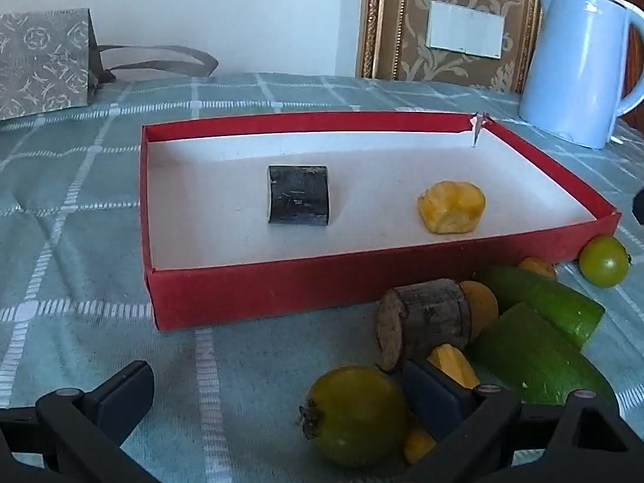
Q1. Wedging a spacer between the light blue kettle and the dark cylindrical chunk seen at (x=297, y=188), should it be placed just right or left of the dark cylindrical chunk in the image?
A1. Right

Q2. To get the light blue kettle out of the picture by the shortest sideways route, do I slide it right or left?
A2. Right

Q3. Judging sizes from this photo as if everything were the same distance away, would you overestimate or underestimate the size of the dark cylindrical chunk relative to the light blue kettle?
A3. Overestimate

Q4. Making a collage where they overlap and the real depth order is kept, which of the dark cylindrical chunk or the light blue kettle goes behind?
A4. The light blue kettle

